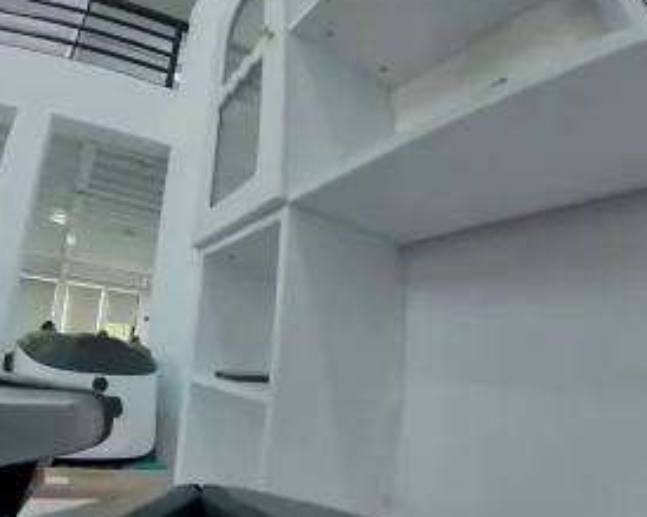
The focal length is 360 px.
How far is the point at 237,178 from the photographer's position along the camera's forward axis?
563 mm

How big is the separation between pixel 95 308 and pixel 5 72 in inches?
166.09

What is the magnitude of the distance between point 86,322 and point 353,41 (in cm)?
551.0

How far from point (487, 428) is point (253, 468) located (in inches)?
16.17

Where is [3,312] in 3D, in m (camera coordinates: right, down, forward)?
(-1.436, 0.222, 1.178)

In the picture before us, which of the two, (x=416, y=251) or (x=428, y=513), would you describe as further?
(x=416, y=251)

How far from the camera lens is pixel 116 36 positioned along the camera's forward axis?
6.586ft

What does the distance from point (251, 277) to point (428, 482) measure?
1.491 ft

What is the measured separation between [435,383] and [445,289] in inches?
5.17

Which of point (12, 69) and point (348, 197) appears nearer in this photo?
point (348, 197)

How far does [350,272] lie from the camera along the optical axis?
1.633ft

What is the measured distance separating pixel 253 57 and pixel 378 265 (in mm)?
409

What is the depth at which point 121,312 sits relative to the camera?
4.866 meters

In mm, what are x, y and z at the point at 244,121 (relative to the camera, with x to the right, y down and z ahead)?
(-124, -235, 584)

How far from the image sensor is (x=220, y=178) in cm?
61.3

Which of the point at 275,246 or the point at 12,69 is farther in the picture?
the point at 12,69

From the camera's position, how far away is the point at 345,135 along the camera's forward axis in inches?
21.41

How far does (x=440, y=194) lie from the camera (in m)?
0.414

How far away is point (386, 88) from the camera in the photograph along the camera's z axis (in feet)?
2.113

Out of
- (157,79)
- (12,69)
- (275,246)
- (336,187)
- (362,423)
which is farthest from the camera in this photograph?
(157,79)

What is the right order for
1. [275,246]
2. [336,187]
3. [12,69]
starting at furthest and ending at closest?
[12,69]
[275,246]
[336,187]

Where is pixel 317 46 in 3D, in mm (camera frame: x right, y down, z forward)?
(6, -340, 551)

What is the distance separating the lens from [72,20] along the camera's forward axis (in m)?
1.824
